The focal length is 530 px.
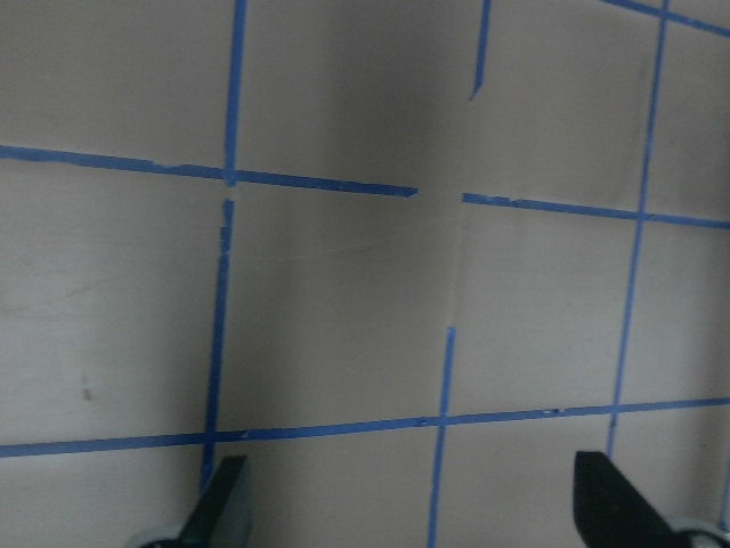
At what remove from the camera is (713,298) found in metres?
0.698

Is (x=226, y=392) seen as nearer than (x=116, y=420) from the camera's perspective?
No

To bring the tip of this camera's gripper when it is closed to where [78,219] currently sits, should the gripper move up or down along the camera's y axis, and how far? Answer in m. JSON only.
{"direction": "up", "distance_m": 0.103}

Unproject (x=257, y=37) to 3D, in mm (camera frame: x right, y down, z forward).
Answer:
(-102, -219, 485)

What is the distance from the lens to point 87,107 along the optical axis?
423mm

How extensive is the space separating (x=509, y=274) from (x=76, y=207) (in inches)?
17.32

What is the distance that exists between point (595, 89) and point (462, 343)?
330 mm

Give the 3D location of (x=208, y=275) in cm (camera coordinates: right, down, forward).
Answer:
(-14.7, 0.0, 48.6)

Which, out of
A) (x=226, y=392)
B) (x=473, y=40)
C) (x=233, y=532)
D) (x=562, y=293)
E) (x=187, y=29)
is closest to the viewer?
(x=233, y=532)

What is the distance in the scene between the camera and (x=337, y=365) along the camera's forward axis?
1.838ft

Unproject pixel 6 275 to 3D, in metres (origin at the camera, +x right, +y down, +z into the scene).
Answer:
(-0.279, 0.000, 0.407)

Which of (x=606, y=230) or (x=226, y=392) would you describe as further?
(x=606, y=230)

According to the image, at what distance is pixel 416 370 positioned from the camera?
0.585 m

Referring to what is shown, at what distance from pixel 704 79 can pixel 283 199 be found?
542 millimetres

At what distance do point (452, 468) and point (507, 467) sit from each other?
72 mm

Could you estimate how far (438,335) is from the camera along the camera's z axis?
0.589m

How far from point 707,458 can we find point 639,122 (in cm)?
46.7

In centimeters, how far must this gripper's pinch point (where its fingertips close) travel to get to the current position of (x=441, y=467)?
48.0

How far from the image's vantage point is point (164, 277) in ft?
1.530

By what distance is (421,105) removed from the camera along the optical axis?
55.7 cm

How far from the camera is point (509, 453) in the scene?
24.84 inches

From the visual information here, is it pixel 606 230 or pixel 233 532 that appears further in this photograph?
pixel 606 230

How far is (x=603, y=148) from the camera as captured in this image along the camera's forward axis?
2.044 ft

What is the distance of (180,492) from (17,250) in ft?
0.842

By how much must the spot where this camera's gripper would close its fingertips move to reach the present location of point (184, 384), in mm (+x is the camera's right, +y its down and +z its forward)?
(-181, 42, 325)

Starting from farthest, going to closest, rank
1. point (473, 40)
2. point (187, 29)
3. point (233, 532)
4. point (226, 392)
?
point (473, 40)
point (226, 392)
point (187, 29)
point (233, 532)

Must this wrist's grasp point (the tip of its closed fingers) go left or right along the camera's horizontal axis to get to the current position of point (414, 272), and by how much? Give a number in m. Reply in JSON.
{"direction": "right", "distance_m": 0.038}
